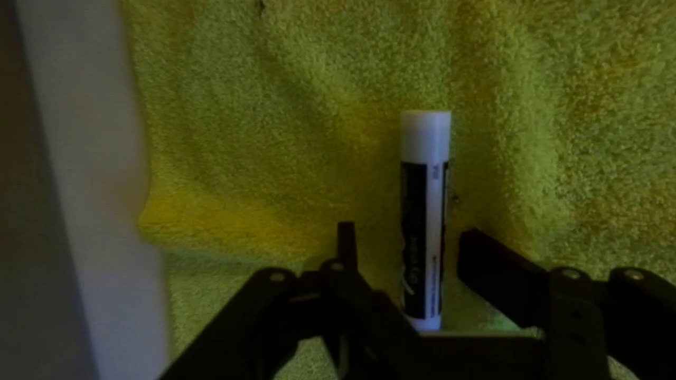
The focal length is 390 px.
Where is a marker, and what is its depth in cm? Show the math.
Pixel: (425, 221)
Opposite edges: (400, 220), (444, 221)
Size in pixels = √((444 - 400)² + (221 - 220)²) = 44 px
Actual size ≈ 1.6 cm
Distance from the camera = focal length · actual size / size in pixels = 390 · 1.6 / 44 = 14.2 cm
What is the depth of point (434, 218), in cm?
14.0
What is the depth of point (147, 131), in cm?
19.7
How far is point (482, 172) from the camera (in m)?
0.145
